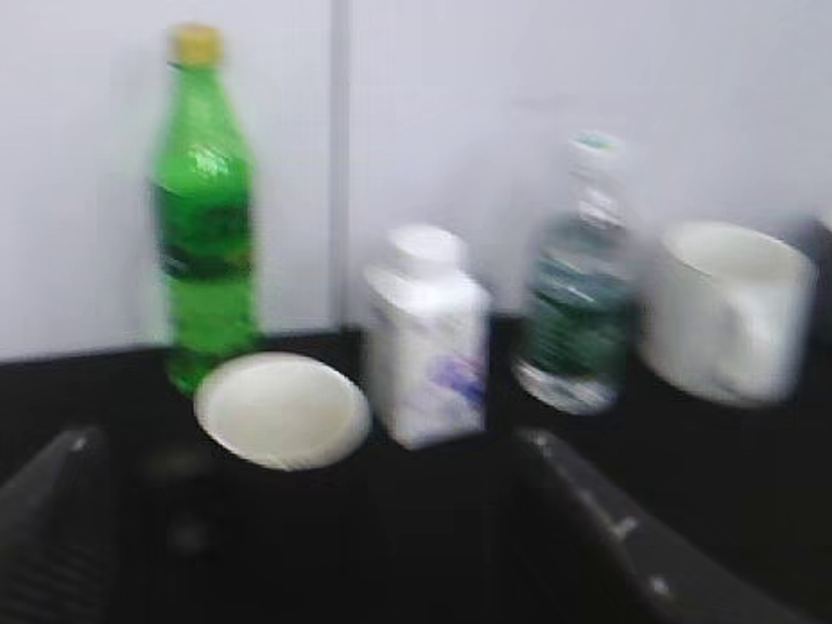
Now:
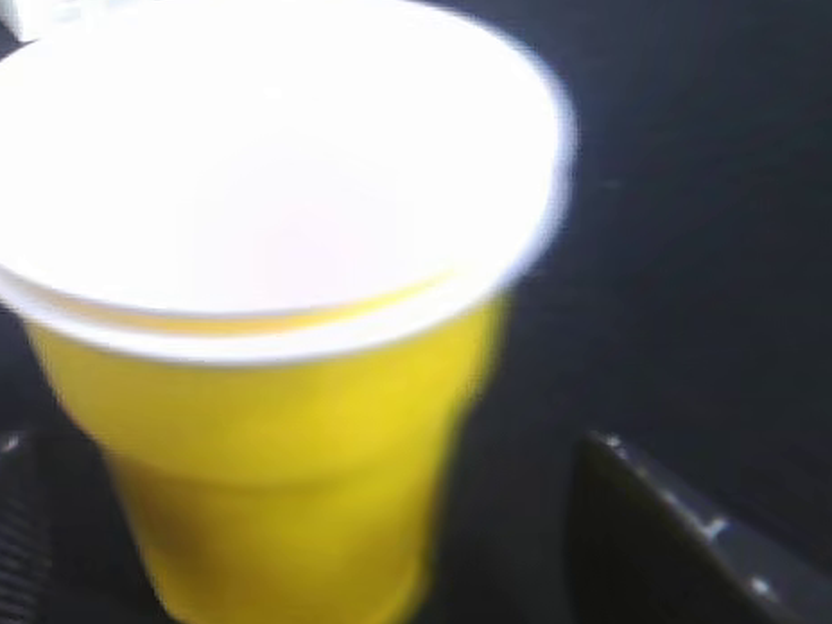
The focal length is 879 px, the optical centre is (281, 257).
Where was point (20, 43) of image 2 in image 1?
[395, 441]
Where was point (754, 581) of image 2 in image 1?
on the gripper
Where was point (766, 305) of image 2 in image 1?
out of view
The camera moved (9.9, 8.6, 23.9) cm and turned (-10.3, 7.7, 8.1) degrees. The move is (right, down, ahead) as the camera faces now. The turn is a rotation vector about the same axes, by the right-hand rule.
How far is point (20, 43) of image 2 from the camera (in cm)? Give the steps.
In image 1: (395, 441)
Lens distortion: small
With the camera's turn undone = (395, 441) rotated by (10.3, -7.7, -8.1) degrees = (288, 271)
Parallax in x = 288 - 20 = 268 px
Pixels from centre = 288 - 281 = 7 px
Depth = (focal length * move right - pixels from centre * move ahead) / parallax = (879 * 9.9 - 7 * 23.9) / 268 = (8702.1 - 167.3) / 268 = 8534.8 / 268 = 31.8 cm
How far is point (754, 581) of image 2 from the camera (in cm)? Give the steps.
In image 1: it moves with the camera, so can't triangulate
Estimated depth ≈ 7.3 cm
